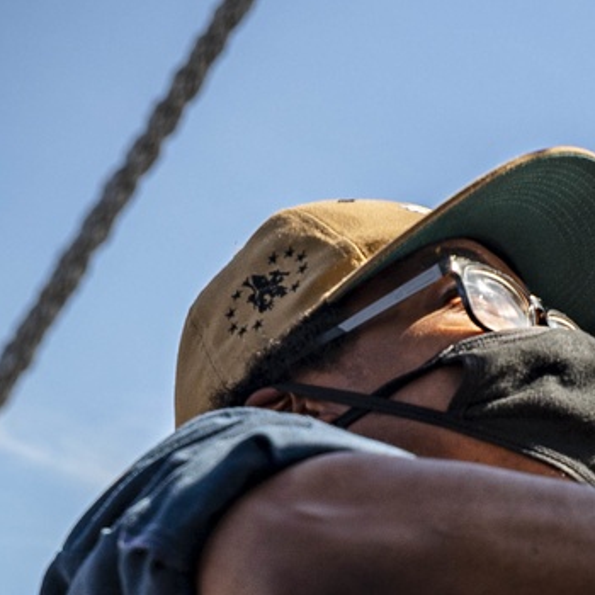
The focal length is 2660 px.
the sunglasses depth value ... 5 ft
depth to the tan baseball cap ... 5 ft
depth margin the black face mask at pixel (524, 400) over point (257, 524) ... 1 ft
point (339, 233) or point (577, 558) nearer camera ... point (577, 558)
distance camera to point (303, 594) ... 3 ft
